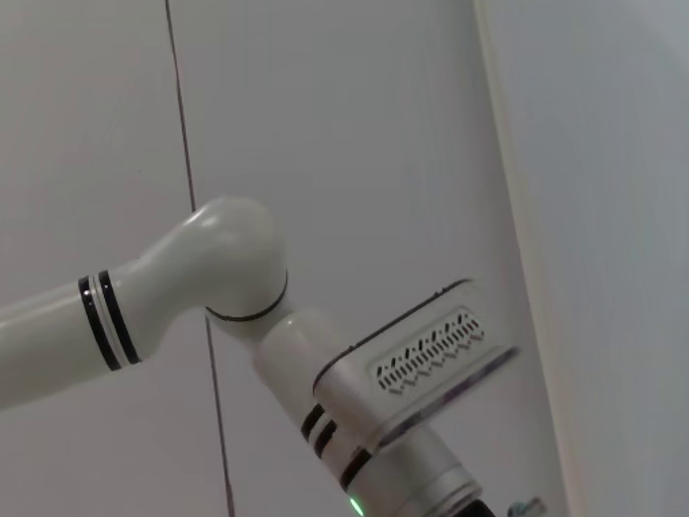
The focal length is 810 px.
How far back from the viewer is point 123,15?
803 mm

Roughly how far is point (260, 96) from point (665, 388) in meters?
0.472

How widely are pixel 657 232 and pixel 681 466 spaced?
0.680ft

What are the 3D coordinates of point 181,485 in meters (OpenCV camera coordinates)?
(-0.148, 0.206, 0.746)

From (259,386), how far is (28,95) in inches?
13.86

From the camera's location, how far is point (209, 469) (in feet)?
2.483

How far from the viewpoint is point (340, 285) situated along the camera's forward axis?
82.9 cm

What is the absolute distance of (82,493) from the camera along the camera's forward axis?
0.720 m

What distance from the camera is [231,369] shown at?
78.1 cm

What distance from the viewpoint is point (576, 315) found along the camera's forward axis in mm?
821

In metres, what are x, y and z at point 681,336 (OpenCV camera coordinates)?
(0.287, 0.066, 0.712)

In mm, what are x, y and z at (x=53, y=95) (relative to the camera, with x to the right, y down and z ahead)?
(-277, -155, 771)

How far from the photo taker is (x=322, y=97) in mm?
853

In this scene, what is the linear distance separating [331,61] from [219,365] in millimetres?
339

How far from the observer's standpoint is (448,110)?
89.4 cm

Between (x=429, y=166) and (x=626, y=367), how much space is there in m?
0.283

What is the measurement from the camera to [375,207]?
2.797 ft

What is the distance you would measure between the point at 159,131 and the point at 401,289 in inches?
11.48
